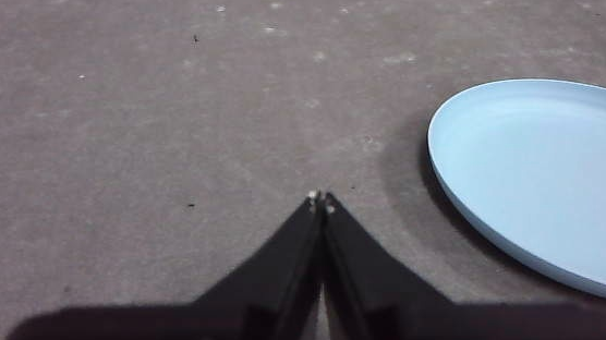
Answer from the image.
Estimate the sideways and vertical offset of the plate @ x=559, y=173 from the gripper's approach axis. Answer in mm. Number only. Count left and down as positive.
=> (-155, 81)
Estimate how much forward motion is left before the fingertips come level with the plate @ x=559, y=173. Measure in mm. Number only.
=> 174
